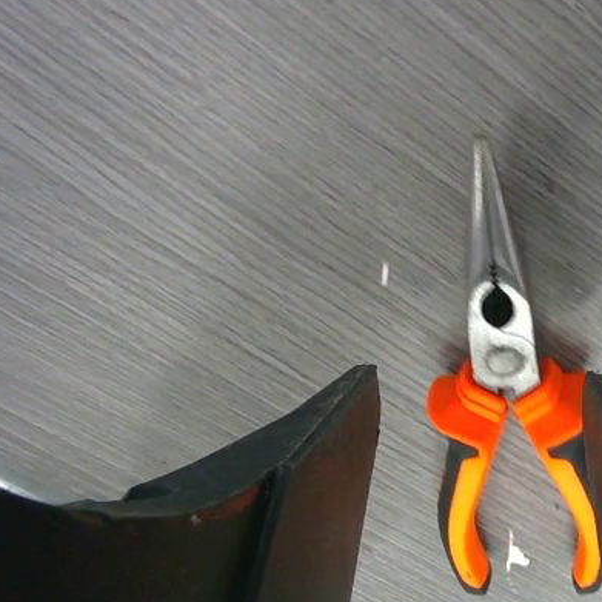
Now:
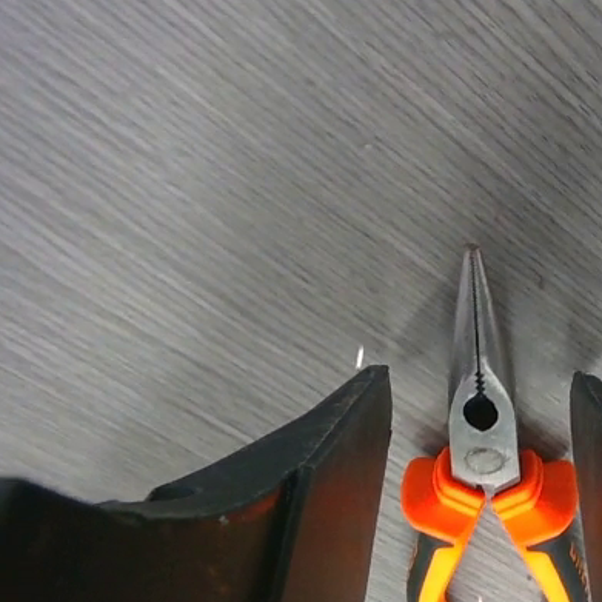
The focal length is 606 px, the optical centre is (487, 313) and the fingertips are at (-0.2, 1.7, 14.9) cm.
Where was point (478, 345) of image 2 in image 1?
[491, 236]
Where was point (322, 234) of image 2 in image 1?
[346, 150]
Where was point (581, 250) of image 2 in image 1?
[584, 149]
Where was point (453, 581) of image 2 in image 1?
[482, 506]
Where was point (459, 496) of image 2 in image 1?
[482, 400]
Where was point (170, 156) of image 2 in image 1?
[208, 82]
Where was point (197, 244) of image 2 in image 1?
[234, 168]
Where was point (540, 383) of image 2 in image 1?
[555, 291]
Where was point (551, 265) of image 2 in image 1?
[558, 166]
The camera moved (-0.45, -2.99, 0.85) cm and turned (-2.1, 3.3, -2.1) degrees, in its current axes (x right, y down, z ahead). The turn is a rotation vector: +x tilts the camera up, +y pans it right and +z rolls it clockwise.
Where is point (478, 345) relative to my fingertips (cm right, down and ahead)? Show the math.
In image 1: (491, 236)
Lens distortion: small
Corrected for the turn = (491, 236) rotated by (2.1, -3.3, 2.1) degrees = (459, 213)
Parallax in y = 213 − 345 = -132 px
Pixels from centre = 213 − 313 = -100 px
Depth = (focal length × move down − pixels from centre × move ahead) ÷ parallax = (606 × (-2.99) − (-100) × 0.85) ÷ (-132) = (-1811.94 − (-85)) ÷ (-132) = -1726.94 ÷ (-132) = 13.1 cm
Right of the camera = (x − centre x) × depth ÷ focal length = (478 − 487) × 13.1 ÷ 606 = -0.2 cm
Down from the camera = (y − centre y) × depth ÷ focal length = (345 − 313) × 13.1 ÷ 606 = 0.7 cm
From the fingertips = (right, down, depth) − fingertips = (-0.2, 0.7, 13.1) − (-0.2, 1.7, 14.9) = (0.0, -1.0, -1.8) cm
Would closing now pinch that exact spot? no
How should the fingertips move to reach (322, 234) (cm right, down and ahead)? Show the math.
In image 1: (346, 150)
Lens distortion: small
Corrected for the turn = (346, 150) rotated by (2.1, -3.3, 2.1) degrees = (314, 117)
Parallax in y = 117 − 234 = -117 px
Pixels from centre = 117 − 313 = -196 px
Depth = (focal length × move down − pixels from centre × move ahead) ÷ parallax = (606 × (-2.99) − (-196) × 0.85) ÷ (-117) = (-1811.94 − (-166.6)) ÷ (-117) = -1645.34 ÷ (-117) = 14.1 cm
Right of the camera = (x − centre x) × depth ÷ focal length = (322 − 487) × 14.1 ÷ 606 = -3.8 cm
Down from the camera = (y − centre y) × depth ÷ focal length = (234 − 313) × 14.1 ÷ 606 = -1.8 cm
From the fingertips = (right, down, depth) − fingertips = (-3.8, -1.8, 14.1) − (-0.2, 1.7, 14.9) = (-3.6, -3.5, -0.8) cm
Would closing now pinch that exact spot? no
